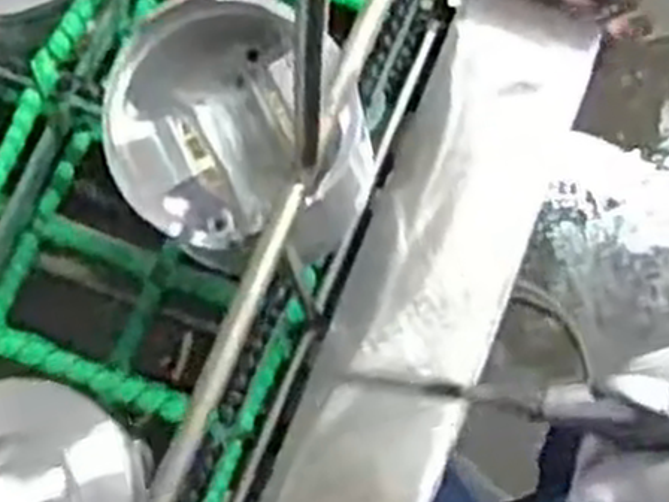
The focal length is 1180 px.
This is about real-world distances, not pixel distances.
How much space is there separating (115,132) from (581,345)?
91.5 cm

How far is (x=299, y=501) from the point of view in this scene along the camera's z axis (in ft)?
2.073

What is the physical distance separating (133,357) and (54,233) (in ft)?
0.275

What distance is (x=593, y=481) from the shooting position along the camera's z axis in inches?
17.94

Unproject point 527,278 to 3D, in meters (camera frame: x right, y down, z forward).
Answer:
(0.222, 0.031, 1.349)

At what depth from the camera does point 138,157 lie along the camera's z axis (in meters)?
0.520

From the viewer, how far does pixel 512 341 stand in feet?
4.433

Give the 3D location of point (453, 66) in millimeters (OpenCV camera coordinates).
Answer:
(70, -109, 687)

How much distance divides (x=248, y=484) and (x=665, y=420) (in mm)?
316

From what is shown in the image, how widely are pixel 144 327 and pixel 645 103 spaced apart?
2.805 feet

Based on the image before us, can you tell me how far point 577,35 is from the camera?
687mm

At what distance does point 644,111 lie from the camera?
4.475 feet

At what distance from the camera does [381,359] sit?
0.639 metres

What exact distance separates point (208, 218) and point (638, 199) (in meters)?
0.913

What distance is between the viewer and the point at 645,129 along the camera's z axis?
135.8 cm

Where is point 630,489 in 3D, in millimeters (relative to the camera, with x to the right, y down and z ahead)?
(110, 88, 439)

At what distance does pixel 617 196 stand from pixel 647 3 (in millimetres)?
256

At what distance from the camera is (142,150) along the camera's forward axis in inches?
20.51
